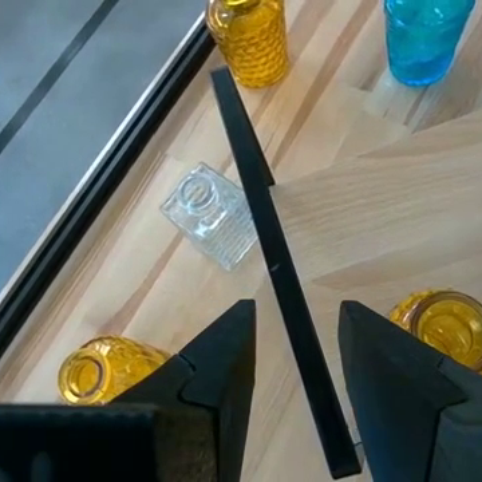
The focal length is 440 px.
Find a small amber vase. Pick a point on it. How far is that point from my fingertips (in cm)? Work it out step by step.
Where the fingertips would meet: at (304, 321), depth ≈ 11.0 cm
Small amber vase: at (114, 362), depth ≈ 28.5 cm
Ahead = object depth - fingertip depth = 28.5 - 11.0 = 17.5 cm
Right of the fingertips ≈ -10.9 cm
Down from the fingertips ≈ 5.8 cm
Total distance = sqrt(ahead^2 + right^2 + down^2) = sqrt(17.5^2 + (-10.9)^2 + 5.8^2) = 21.4 cm
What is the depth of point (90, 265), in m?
0.413
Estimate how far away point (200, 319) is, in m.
0.371
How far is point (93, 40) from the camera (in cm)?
180.7
